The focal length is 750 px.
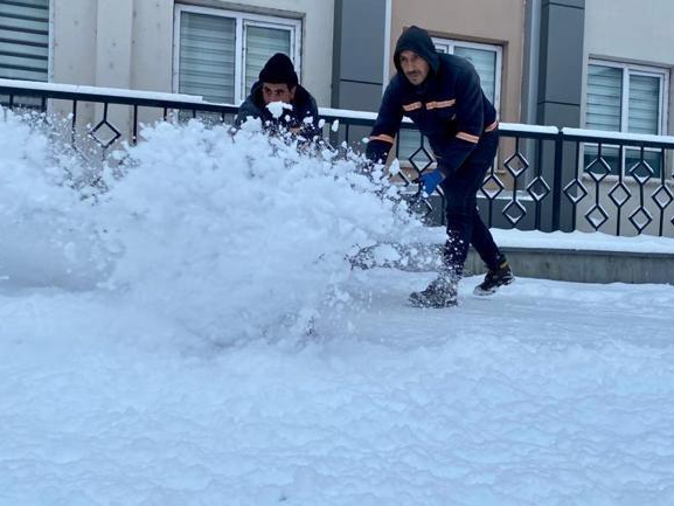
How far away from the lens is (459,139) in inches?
152

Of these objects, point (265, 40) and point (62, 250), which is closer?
point (62, 250)

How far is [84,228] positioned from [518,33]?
272 inches

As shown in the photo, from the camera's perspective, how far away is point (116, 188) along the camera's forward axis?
2.62 metres

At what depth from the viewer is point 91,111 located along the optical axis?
24.0 feet

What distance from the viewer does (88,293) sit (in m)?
3.20

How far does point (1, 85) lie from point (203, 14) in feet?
9.79

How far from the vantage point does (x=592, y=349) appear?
8.92ft

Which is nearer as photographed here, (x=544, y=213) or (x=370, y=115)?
(x=370, y=115)

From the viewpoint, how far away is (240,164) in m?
2.52

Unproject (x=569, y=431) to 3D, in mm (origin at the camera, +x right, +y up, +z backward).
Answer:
(593, -456, -1897)

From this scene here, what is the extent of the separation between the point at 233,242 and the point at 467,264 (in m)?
3.81

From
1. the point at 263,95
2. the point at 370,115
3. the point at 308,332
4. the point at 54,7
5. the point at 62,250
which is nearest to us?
the point at 308,332

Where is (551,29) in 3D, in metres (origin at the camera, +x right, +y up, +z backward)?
(2.50, 2.59, -8.65)

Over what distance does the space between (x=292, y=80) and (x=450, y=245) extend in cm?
128

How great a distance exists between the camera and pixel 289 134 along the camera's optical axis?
3.16 metres

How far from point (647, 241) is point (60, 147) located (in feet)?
16.2

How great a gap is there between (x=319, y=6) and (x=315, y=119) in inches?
169

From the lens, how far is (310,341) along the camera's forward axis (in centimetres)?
258

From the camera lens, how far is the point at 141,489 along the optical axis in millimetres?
1503

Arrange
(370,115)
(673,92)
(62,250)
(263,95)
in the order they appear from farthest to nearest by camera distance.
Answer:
1. (673,92)
2. (370,115)
3. (263,95)
4. (62,250)

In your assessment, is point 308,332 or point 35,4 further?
point 35,4

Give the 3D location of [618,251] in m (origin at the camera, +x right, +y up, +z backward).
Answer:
(2.36, 0.01, -6.22)
